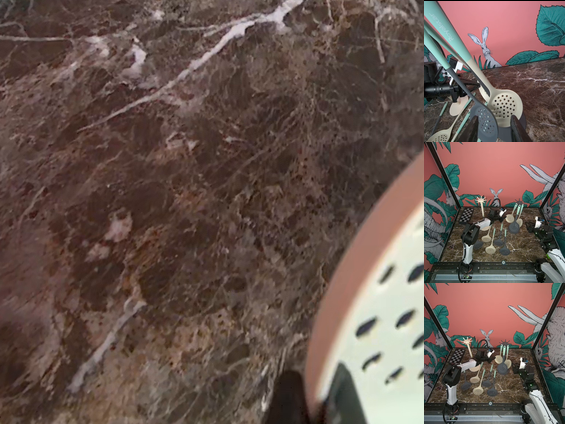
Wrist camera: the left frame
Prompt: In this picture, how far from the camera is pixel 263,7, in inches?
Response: 13.7 in

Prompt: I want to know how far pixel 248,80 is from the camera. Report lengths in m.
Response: 0.318 m

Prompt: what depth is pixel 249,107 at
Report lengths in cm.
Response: 30.8 cm

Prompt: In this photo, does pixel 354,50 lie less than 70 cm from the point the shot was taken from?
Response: Yep

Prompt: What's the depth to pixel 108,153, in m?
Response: 0.295 m

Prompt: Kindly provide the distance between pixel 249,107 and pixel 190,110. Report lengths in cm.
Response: 3.5 cm

